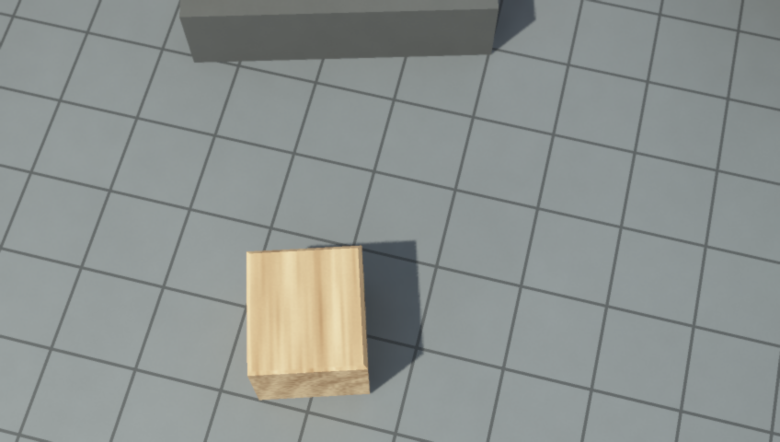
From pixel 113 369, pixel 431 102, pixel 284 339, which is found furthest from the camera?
pixel 431 102

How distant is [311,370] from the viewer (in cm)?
30.5

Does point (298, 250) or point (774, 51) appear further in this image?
point (774, 51)

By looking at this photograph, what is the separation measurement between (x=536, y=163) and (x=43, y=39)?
0.17 metres

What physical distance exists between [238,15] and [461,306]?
0.377ft

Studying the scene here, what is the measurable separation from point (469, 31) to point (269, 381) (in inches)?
5.23

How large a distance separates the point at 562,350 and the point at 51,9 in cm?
20.9

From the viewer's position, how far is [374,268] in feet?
1.15

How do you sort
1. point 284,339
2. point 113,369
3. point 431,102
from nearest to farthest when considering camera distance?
point 284,339
point 113,369
point 431,102

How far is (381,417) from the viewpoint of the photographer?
13.05 inches

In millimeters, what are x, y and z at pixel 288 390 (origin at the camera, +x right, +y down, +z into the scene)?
(-30, 49, 324)

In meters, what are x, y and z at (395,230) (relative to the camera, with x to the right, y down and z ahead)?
(0.002, 0.003, 0.354)

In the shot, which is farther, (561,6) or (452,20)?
(561,6)

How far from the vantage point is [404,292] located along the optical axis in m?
0.35

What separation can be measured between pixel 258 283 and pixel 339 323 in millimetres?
26

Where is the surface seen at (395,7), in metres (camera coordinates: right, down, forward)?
(0.002, -0.067, 0.352)

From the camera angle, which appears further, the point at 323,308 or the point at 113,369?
the point at 113,369

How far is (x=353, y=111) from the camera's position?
1.213 ft

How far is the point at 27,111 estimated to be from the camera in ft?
1.21

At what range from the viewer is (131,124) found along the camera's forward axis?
0.37 meters

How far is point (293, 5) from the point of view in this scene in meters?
0.35

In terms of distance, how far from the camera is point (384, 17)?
0.35m

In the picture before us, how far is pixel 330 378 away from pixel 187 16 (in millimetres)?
124
